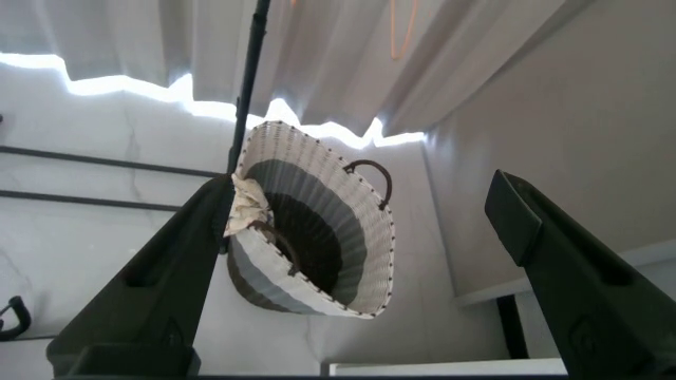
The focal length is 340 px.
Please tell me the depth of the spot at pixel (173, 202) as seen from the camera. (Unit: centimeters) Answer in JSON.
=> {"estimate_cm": 113.3}
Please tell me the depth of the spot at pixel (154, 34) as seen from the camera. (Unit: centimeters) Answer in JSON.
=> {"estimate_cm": 107.9}
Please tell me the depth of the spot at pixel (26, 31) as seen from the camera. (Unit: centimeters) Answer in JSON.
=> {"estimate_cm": 108.6}
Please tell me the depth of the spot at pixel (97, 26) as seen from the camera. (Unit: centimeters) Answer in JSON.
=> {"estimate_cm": 106.1}
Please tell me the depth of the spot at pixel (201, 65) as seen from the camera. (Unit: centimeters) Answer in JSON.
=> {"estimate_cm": 116.8}
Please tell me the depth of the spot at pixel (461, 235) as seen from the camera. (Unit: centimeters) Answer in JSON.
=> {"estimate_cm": 138.0}
